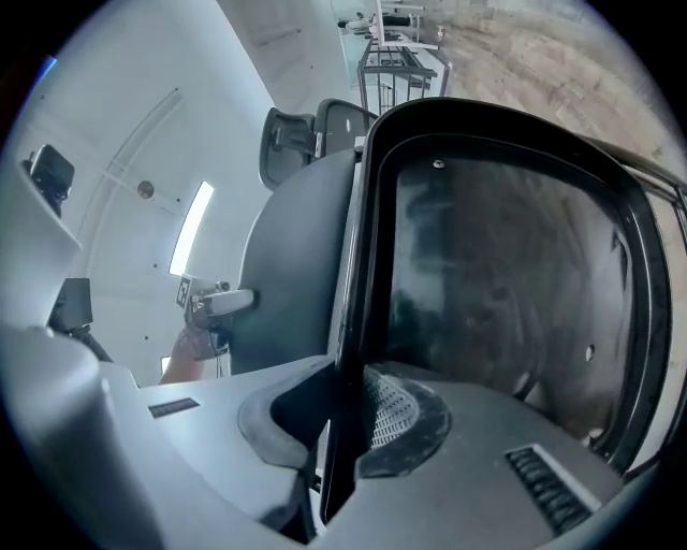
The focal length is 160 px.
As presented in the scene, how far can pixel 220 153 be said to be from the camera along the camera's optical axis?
191.4cm

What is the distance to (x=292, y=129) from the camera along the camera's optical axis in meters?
0.43

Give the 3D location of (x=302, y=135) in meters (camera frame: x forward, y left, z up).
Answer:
(0.452, 0.154, 0.484)

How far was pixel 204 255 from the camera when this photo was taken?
2181 mm

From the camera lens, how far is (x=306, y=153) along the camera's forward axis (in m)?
0.47

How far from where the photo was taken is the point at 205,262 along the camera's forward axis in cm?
222.4

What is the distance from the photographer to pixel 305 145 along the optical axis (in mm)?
459

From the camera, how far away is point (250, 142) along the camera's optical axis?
82.24 inches

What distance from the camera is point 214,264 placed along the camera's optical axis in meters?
2.40

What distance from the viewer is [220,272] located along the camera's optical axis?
254.0 cm
